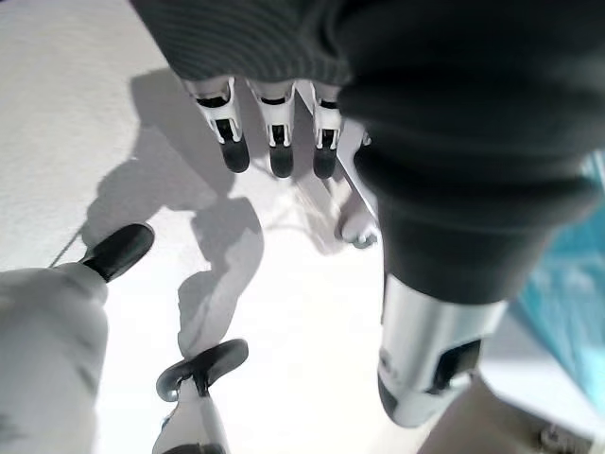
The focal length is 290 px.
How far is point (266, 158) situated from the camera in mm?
697

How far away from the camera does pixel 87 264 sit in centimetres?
53.0

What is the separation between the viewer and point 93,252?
571 millimetres

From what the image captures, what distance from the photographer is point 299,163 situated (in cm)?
73.0
